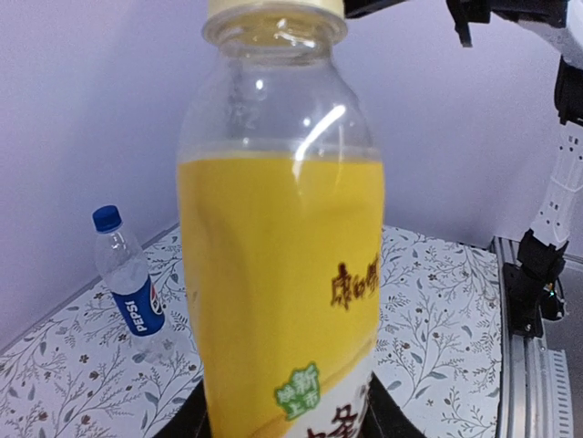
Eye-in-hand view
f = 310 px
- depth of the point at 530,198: 57 centimetres
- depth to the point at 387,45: 57 centimetres
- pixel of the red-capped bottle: not in view
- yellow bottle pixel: 282,274
